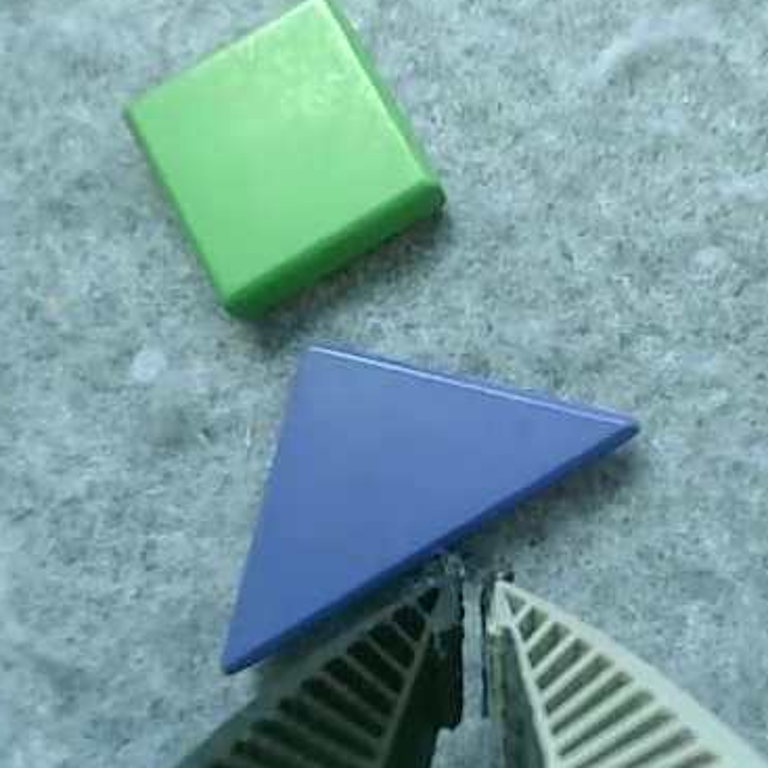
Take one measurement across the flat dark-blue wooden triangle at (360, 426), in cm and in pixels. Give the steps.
Actual size ≈ 3.3 cm
Opposite edges: (314, 347), (434, 553)
Apparent size = √((434 - 314)² + (553 - 347)²) = 238 px
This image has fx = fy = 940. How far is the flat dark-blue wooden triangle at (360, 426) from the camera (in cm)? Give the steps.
Depth = focal length · actual size / apparent size = 940 · 3.3 / 238 = 13.0 cm
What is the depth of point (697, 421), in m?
0.134
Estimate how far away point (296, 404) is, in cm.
13.0
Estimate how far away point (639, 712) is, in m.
0.099
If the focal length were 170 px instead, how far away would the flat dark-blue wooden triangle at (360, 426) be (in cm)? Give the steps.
Depth = focal length · actual size / apparent size = 170 · 3.3 / 238 = 2.4 cm
